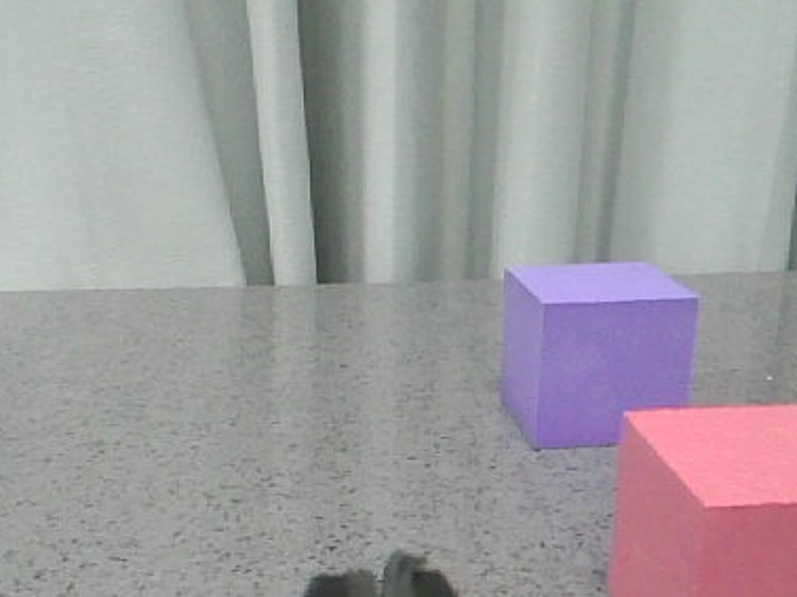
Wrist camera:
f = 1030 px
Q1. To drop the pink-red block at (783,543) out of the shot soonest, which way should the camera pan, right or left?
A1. Left

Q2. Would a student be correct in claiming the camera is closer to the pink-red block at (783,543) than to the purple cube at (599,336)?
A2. Yes

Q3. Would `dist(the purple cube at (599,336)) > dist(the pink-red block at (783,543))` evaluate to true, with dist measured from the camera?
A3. Yes

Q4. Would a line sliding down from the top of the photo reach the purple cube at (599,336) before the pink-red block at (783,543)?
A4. Yes

